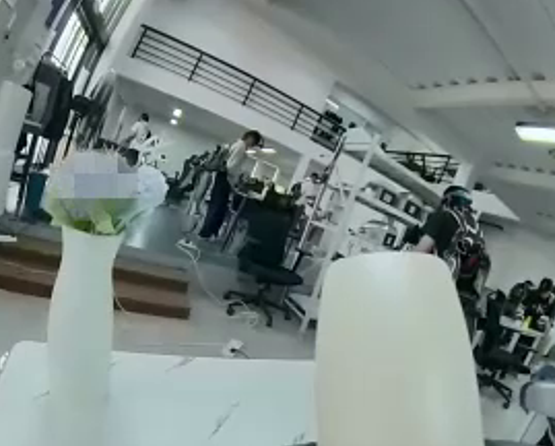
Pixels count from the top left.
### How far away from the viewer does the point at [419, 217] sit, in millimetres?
3432 millimetres

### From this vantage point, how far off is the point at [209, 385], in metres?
0.532 metres

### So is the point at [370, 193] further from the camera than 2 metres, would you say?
Yes

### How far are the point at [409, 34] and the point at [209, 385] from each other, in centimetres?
314.8 centimetres

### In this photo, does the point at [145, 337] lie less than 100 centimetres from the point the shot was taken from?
No

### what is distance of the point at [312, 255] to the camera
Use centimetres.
326.9 centimetres

